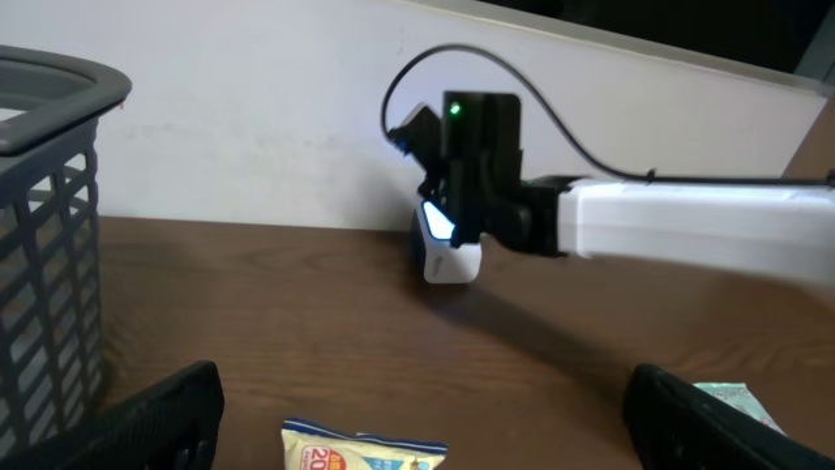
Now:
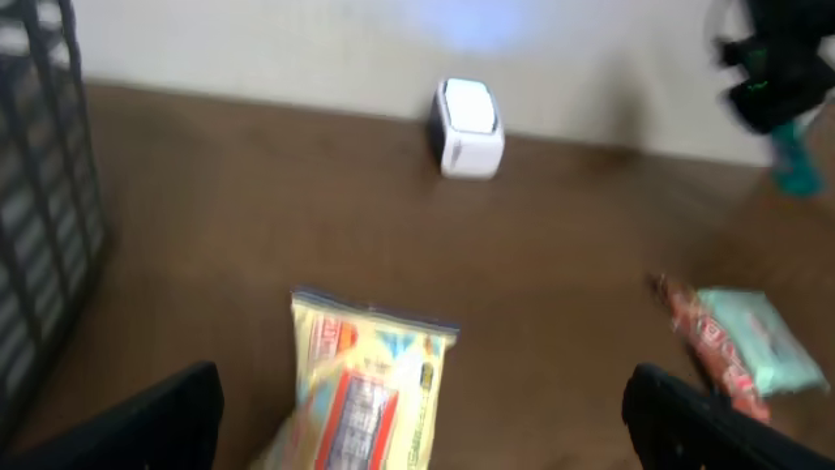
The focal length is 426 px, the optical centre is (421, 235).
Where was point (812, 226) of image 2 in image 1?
[784, 311]
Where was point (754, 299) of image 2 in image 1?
[734, 395]
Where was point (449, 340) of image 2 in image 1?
[436, 461]
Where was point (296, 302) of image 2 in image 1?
[286, 432]
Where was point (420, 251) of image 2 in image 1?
[407, 365]
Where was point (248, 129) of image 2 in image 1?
[244, 252]
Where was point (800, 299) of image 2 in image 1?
[782, 390]
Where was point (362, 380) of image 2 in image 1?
out of view
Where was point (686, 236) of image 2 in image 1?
[664, 331]
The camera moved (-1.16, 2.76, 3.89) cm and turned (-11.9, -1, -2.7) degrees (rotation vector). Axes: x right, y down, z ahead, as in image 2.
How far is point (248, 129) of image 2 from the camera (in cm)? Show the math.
Same point in image 1: (244, 252)
Lens distortion: small
With the camera's turn undone = (244, 252) rotated by (11.9, 1, 2.7) degrees = (252, 155)
Disparity in y = 155 − 129 = 26 px
Pixels from centre = 155 − 235 = -80 px
Depth = (focal length × move down − pixels from centre × move ahead) ÷ disparity = (426 × 2.76 − (-80) × 3.89) ÷ 26 = (1175.76 − (-311.2)) ÷ 26 = 1486.96 ÷ 26 = 57.2 cm
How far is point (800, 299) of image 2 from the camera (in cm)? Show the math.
Same point in image 1: (782, 390)
Lens distortion: small
With the camera's turn undone = (782, 390) rotated by (11.9, 1, 2.7) degrees = (769, 313)
Disparity in x = 769 − 800 = -31 px
Pixels from centre = 769 − 421 = 348 px
Depth = (focal length × move right − pixels from centre × move ahead) ÷ disparity = (426 × (-1.16) − 348 × 3.89) ÷ (-31) = (-494.16 − 1353.72) ÷ (-31) = -1847.88 ÷ (-31) = 59.6 cm
